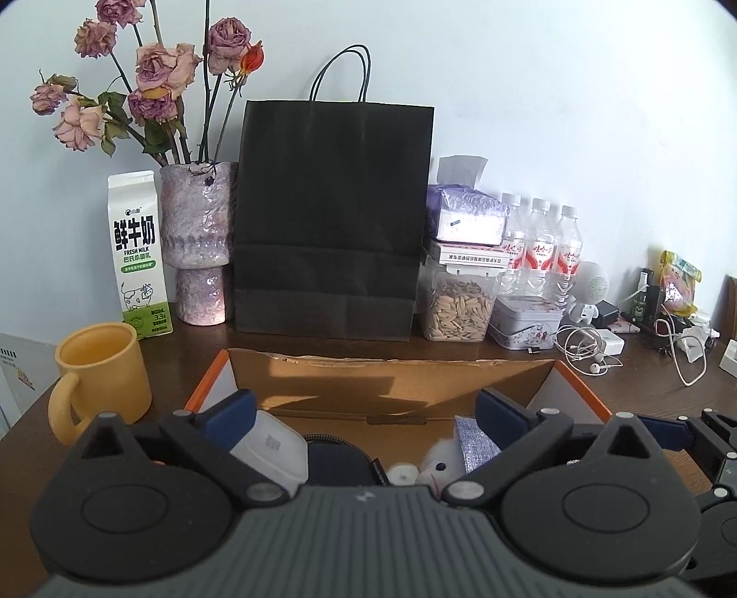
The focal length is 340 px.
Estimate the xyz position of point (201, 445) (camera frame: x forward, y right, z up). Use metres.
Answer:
(0.073, -0.040, -0.034)

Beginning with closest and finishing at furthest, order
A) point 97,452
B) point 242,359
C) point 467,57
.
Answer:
point 97,452 → point 242,359 → point 467,57

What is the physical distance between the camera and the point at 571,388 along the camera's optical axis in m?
0.278

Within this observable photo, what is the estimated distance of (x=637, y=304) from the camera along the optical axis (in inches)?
23.13

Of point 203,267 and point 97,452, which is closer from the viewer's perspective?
point 97,452

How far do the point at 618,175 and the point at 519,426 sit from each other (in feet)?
2.299

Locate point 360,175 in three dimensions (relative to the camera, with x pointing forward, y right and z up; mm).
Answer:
(419, -7, 168)

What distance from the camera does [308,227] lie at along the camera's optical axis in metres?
0.440

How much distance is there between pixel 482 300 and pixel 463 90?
13.65 inches

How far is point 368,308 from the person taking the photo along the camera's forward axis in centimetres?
47.7

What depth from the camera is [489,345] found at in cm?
49.7

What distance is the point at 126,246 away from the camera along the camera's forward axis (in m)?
0.368

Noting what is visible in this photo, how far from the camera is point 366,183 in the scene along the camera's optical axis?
42.1cm

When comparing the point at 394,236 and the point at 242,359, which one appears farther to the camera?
the point at 394,236

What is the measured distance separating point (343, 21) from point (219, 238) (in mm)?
407

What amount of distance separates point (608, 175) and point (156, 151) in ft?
2.578

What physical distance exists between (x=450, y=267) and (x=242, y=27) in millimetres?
404

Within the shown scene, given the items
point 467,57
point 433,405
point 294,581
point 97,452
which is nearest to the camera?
point 294,581

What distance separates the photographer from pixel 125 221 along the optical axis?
0.357 metres

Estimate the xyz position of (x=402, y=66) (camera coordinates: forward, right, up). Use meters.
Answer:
(0.451, 0.058, 0.387)

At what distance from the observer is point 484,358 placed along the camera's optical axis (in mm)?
462

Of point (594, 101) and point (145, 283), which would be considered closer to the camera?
point (145, 283)

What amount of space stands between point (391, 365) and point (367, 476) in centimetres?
11.2
